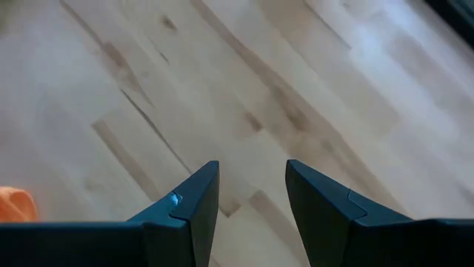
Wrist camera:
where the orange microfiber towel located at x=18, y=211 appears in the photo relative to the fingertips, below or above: Below
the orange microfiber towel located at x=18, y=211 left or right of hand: Left
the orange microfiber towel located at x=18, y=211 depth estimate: 20 cm
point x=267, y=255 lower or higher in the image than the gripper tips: Lower
